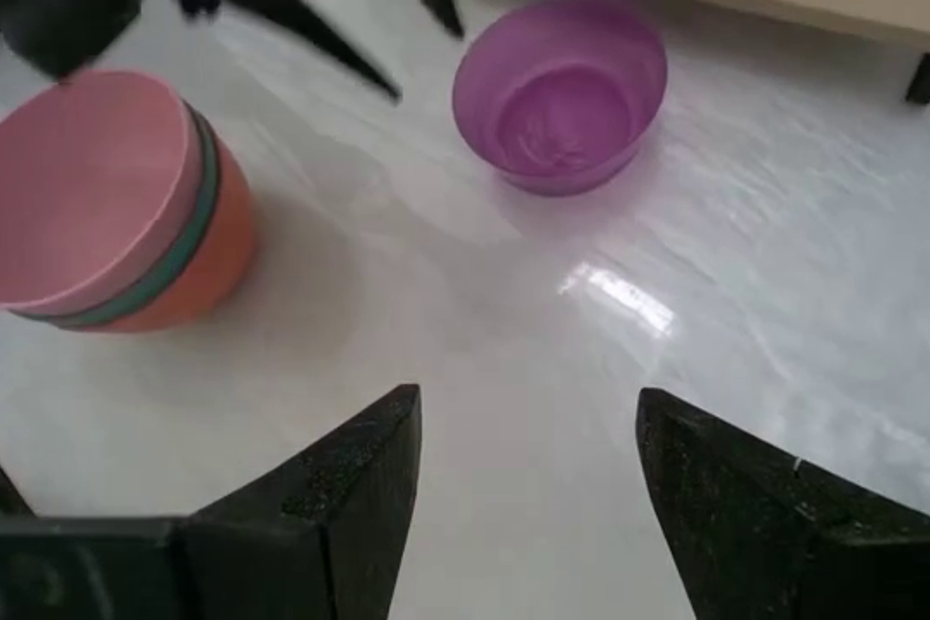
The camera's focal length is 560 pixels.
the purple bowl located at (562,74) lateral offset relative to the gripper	4.1 cm right
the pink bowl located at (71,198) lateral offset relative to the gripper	25.8 cm left
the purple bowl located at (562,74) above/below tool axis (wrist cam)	7.3 cm up
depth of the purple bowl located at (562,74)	34.8 cm
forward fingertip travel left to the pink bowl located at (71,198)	24.1 cm
